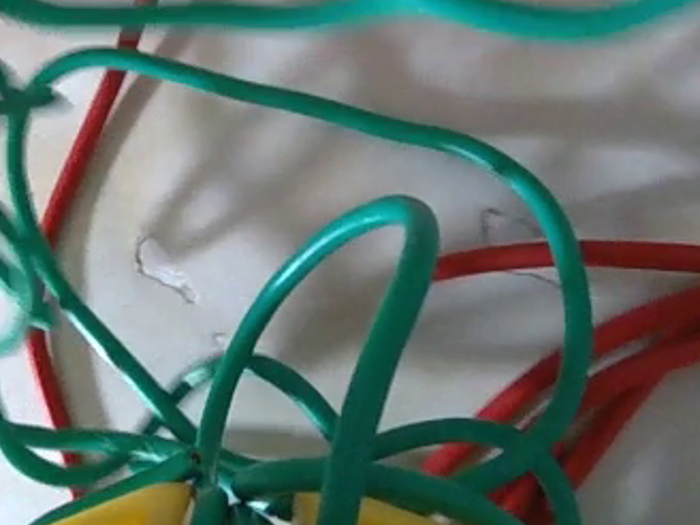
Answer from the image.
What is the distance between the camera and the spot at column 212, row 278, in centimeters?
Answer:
12.3cm
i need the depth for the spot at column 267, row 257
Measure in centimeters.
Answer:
12.1cm
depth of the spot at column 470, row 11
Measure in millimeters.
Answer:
111mm
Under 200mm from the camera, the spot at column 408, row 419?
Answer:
yes
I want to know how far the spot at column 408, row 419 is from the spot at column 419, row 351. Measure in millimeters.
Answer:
9mm
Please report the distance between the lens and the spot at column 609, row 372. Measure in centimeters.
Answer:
10.6cm
